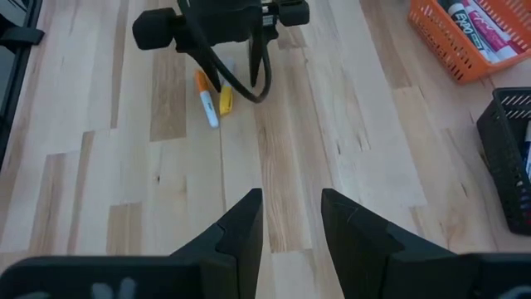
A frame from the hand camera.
To come at the yellow marker seen at x=226, y=96 from its side facing the gripper, should you approach it from its right or left, in the camera's view? right
To drag the orange basket seen at x=463, y=61 toward the middle of the image, which side of it do you hold, left or right? left
